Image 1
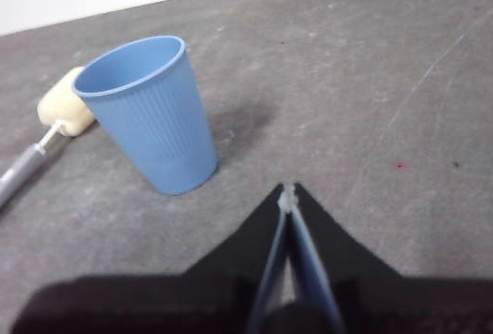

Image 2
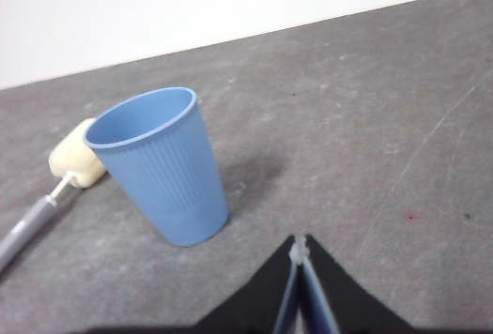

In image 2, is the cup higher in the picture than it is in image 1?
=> no
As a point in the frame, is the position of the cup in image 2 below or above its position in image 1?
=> below
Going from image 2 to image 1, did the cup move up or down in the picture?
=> up
